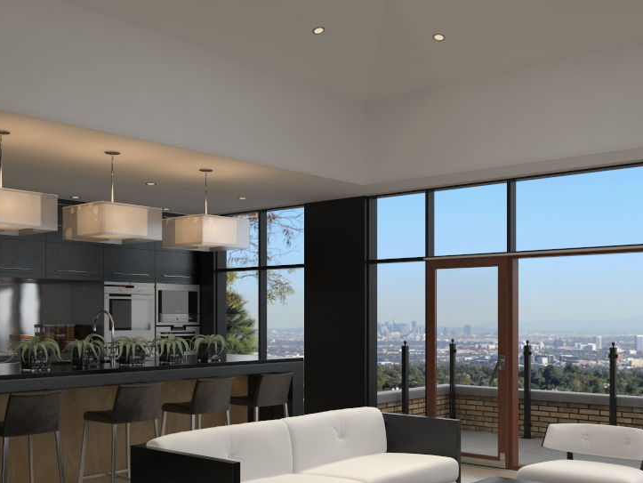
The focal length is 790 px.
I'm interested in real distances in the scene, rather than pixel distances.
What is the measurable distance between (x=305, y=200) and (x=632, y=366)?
158 inches

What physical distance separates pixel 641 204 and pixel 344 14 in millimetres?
2924

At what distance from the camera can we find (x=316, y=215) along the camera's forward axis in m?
8.94

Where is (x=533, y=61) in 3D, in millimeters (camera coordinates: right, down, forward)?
(1773, -1494, 6688)

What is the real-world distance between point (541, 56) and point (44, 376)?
459cm

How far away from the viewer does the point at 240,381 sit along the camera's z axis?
7.20m

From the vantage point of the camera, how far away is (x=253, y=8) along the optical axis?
6038 mm

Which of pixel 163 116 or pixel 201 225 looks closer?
pixel 163 116

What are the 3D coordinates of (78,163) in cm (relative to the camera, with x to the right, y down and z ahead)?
(-205, -65, 681)

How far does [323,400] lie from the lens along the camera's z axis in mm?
8671

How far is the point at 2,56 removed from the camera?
203 inches

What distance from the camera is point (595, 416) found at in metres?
8.53

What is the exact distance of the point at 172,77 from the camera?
6.15 m

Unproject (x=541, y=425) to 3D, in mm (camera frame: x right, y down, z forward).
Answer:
(2569, 2147, 8949)

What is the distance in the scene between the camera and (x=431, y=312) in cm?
782

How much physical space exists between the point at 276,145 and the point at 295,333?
2912mm

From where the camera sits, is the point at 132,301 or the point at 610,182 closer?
the point at 610,182

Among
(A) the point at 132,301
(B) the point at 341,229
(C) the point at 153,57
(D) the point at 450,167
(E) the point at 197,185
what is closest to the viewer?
(C) the point at 153,57

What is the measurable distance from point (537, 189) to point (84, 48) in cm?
408

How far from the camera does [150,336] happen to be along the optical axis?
31.3ft

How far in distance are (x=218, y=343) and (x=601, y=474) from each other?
3.25 metres

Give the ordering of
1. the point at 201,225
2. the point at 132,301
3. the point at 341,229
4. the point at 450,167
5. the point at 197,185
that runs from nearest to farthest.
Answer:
the point at 201,225, the point at 450,167, the point at 197,185, the point at 341,229, the point at 132,301
